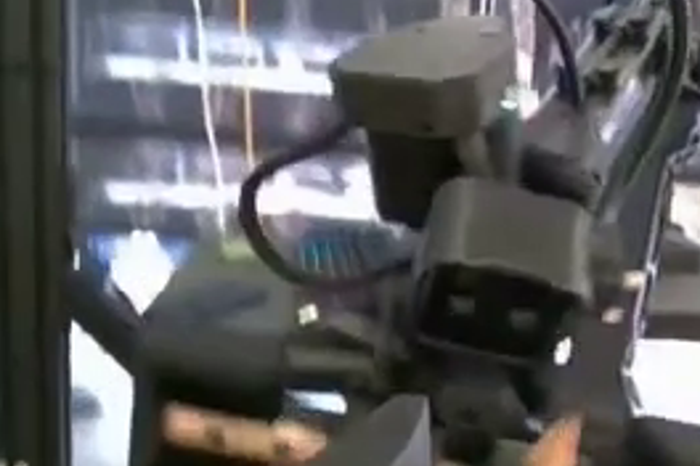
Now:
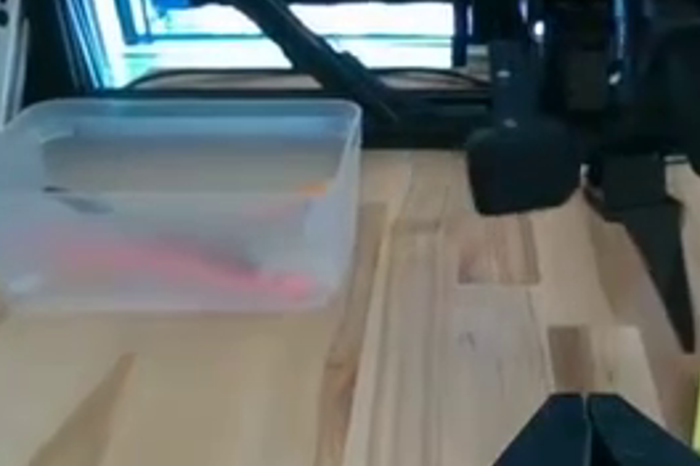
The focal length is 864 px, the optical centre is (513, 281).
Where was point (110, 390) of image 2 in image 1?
out of view
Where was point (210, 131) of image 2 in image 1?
out of view
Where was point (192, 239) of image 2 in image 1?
out of view
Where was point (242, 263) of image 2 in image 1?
out of view
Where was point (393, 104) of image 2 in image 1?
out of view
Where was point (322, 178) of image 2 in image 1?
out of view
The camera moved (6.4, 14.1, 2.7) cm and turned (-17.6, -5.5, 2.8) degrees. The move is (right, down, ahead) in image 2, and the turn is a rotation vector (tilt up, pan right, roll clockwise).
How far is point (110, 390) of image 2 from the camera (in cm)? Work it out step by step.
Same point in image 1: out of view, so can't triangulate
Depth ≈ 36.9 cm
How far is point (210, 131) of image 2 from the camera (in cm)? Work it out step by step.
Same point in image 1: out of view, so can't triangulate
Depth ≈ 48.8 cm
